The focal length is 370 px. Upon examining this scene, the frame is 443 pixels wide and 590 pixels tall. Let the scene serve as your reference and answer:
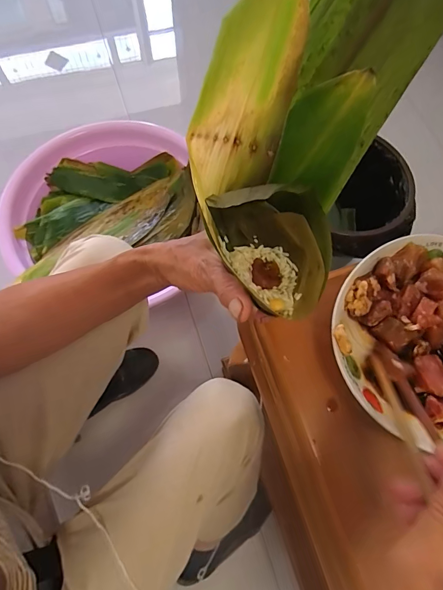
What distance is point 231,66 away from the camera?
17.6 cm

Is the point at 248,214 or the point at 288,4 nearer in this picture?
the point at 288,4

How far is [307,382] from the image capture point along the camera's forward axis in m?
0.321

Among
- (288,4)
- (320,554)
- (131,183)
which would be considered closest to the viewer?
(288,4)

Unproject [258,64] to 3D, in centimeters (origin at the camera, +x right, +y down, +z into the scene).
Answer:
(1.9, -11.8, 17.9)

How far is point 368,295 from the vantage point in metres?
0.314

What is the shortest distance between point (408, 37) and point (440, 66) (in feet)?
3.935

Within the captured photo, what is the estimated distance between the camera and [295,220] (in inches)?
9.01

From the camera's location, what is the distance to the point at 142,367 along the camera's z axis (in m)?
0.731

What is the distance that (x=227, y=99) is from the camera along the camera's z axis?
18.7 cm

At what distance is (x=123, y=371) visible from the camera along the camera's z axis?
0.708m

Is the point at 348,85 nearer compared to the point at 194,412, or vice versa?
the point at 348,85

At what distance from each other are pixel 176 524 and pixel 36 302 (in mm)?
236

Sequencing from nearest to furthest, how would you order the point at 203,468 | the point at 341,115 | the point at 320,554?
the point at 341,115, the point at 320,554, the point at 203,468

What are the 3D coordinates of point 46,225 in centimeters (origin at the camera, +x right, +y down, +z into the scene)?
(-33.4, -13.7, 70.6)

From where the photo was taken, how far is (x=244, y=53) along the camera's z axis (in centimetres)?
17.3

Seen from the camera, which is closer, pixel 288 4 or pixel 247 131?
pixel 288 4

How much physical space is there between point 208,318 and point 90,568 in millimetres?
567

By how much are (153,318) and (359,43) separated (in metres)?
0.744

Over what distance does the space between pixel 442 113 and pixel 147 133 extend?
91.1 cm

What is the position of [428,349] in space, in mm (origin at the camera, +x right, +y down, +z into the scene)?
(176, 44, 309)

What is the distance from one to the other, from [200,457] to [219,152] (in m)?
0.287

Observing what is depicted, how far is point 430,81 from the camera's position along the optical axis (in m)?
1.051
